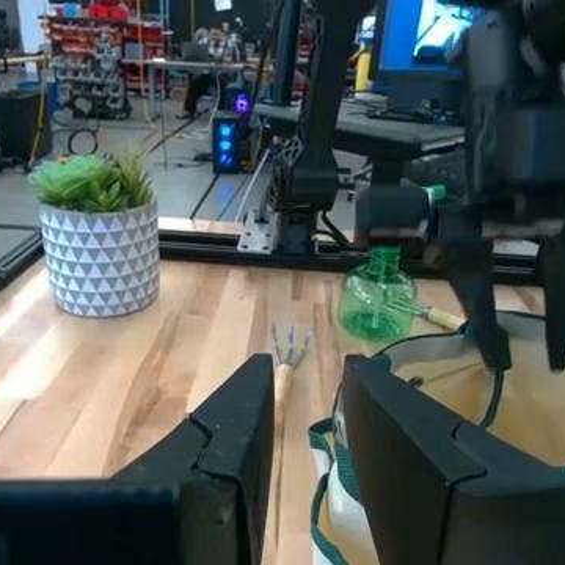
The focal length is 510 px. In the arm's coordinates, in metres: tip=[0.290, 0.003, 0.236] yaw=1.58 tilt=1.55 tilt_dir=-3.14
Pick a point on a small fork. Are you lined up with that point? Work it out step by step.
Small fork: pixel (291, 341)
Going straight down, the gripper lands: below the picture
Gap right in the picture ≈ 0.033 m
Gap up in the picture ≈ 0.403 m
Picture right, in the arm's axes = (cos(yaw), sin(yaw)) = (cos(1.58), sin(1.58)) = (-0.009, 1.000)
Picture up, in the arm's axes = (-sin(yaw), cos(yaw)) = (-1.000, -0.009)
Move = gap right × picture right + gap up × picture up = 0.033 × (-0.009, 1.000) + 0.403 × (-1.000, -0.009) = (-0.403, 0.029) m
Goal = tip + move = (0.290, 0.003) + (-0.403, 0.029) = (-0.113, 0.032) m
Distance to move = √((-0.403)² + 0.029²) = 0.404 m
Lined up (within 0.02 m)? 0.404 ≥ 0.02, so no
